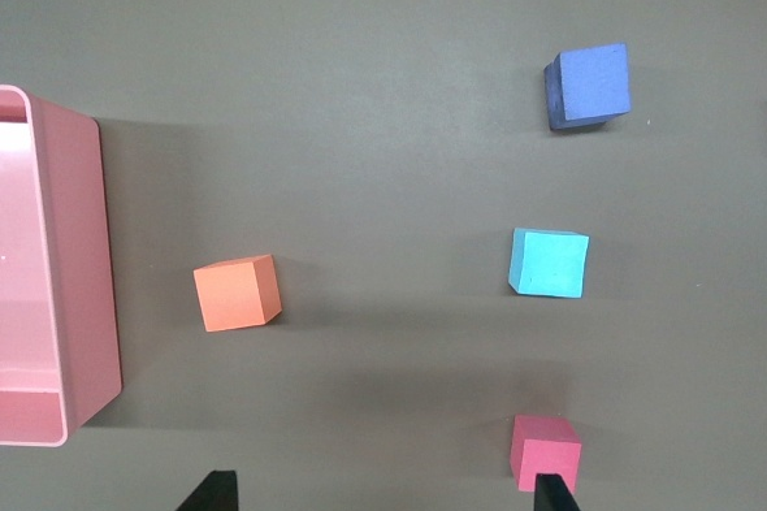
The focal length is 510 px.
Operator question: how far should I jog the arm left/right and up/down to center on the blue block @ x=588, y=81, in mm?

Relative to where the gripper currently aims, the blue block @ x=588, y=81 lies 158 millimetres to the right and 224 millimetres up.

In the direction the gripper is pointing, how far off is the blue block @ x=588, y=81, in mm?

In the gripper's forward direction, the gap from the tips to the blue block @ x=588, y=81 measures 297 millimetres.

